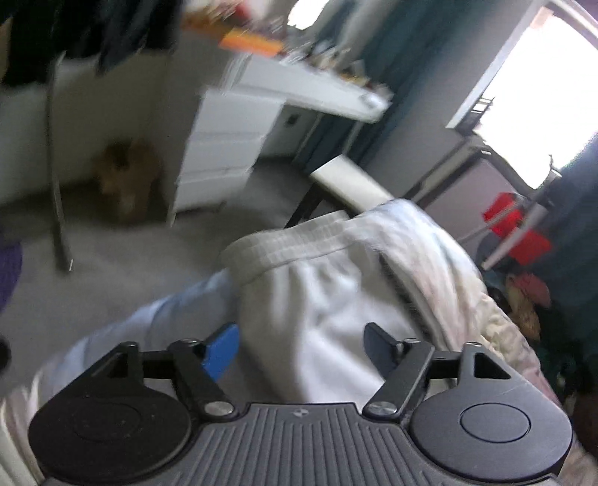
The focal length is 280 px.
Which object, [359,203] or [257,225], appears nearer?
[359,203]

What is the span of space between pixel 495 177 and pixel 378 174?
0.772 metres

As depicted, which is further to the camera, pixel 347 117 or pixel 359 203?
pixel 347 117

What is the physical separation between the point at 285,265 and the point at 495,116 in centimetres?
171.9

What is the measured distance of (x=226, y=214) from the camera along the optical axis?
130.4 centimetres

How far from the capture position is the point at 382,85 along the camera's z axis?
141.1cm

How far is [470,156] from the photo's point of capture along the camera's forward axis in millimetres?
803

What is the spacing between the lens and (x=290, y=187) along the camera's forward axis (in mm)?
1721

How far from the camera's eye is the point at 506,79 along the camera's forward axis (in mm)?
1028

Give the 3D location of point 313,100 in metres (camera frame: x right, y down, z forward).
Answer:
(0.060, -0.643, 1.038)

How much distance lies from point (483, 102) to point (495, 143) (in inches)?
10.07

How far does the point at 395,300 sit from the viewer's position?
314 millimetres

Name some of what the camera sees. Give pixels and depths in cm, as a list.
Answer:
- white ribbed-waistband cotton garment (336, 284): 27.5 cm

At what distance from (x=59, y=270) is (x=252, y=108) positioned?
903 mm

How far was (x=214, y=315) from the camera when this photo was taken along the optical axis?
256 mm

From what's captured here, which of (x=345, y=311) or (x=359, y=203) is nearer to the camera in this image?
(x=345, y=311)

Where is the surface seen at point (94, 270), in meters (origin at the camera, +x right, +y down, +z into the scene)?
(-0.730, 0.057, 0.796)

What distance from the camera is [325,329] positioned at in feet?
0.812
